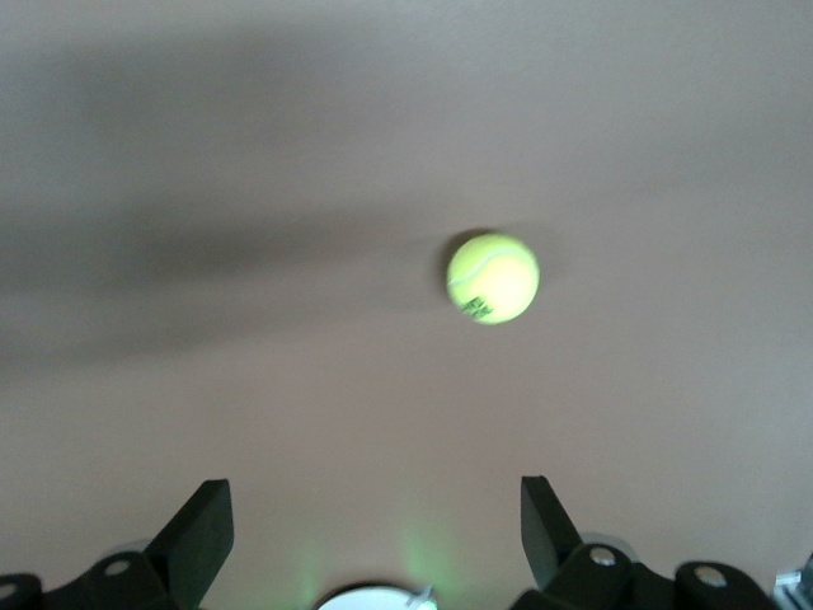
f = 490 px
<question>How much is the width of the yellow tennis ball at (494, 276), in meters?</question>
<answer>The breadth of the yellow tennis ball at (494, 276) is about 0.068 meters.</answer>
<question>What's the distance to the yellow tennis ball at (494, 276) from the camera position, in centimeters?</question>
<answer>From the lens, the yellow tennis ball at (494, 276) is about 35.0 centimeters away.</answer>
